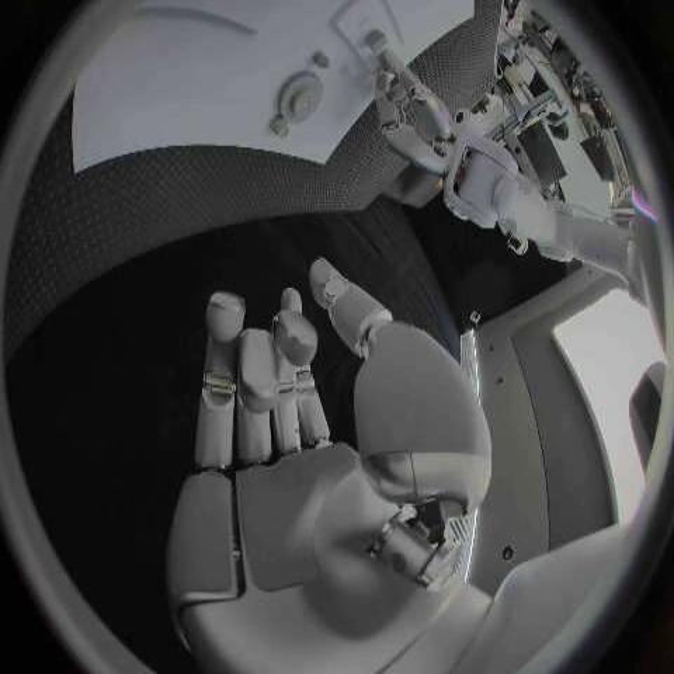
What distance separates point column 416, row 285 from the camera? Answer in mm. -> The depth is 2174 mm.
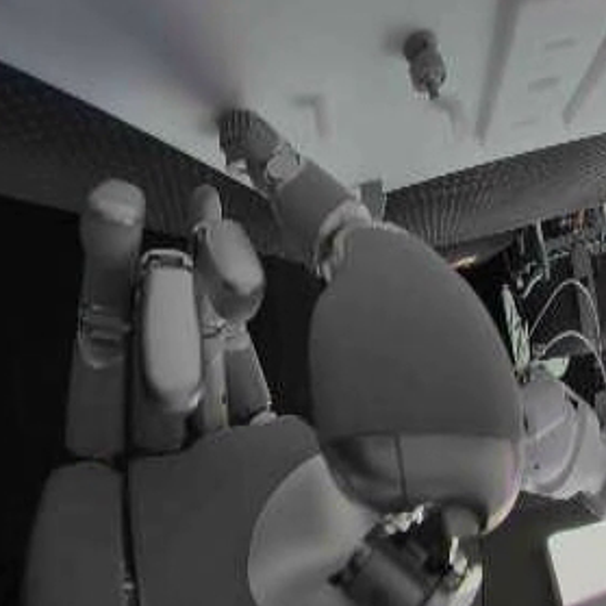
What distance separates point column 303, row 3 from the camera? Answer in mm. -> The depth is 73 mm.
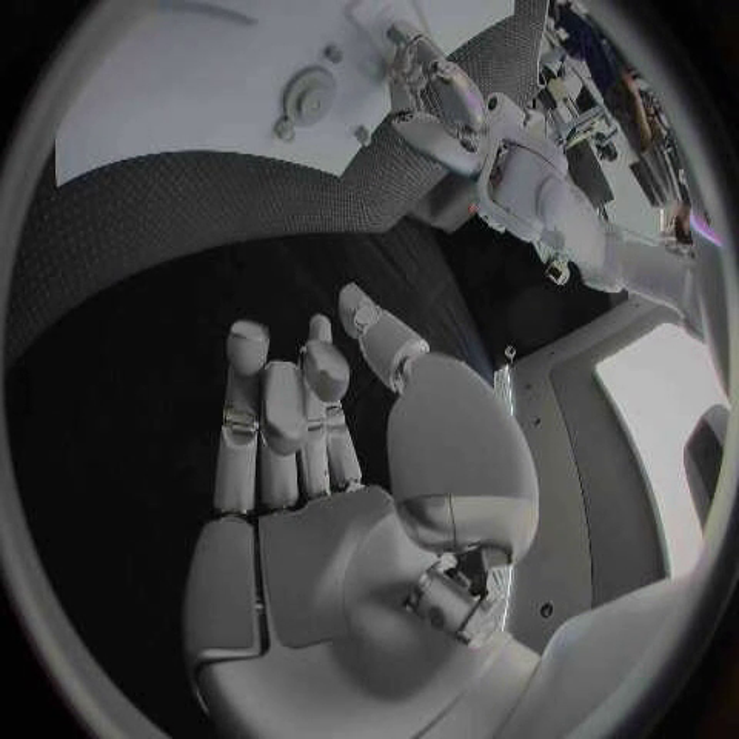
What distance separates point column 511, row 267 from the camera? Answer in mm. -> The depth is 2434 mm.
